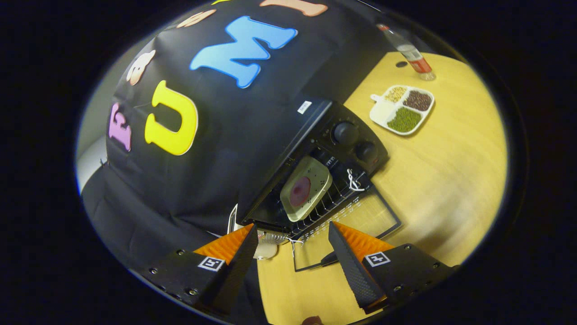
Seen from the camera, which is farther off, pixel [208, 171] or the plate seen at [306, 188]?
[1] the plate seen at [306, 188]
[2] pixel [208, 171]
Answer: [2] pixel [208, 171]
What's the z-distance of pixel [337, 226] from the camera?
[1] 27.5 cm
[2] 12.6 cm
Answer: [2] 12.6 cm
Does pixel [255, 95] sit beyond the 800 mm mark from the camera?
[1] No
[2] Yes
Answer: [1] No
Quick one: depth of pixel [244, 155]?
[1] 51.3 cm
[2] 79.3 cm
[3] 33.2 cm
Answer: [1] 51.3 cm
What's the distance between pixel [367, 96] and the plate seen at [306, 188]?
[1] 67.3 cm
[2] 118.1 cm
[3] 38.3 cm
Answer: [3] 38.3 cm
